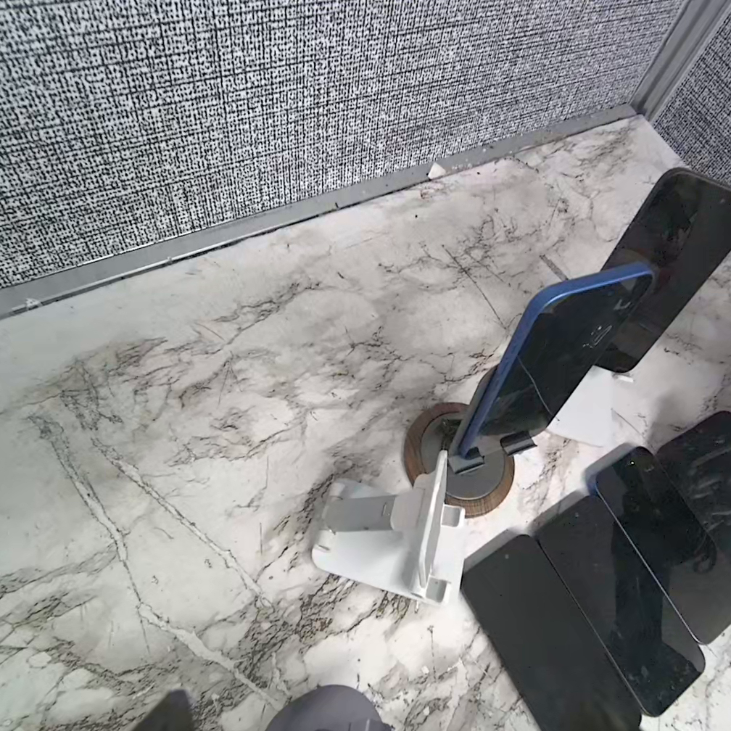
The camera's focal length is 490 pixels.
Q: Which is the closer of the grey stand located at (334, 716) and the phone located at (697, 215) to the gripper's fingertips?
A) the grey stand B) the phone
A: A
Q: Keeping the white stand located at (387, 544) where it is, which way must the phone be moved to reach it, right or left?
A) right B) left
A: B
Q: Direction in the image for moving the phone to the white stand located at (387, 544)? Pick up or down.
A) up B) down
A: B
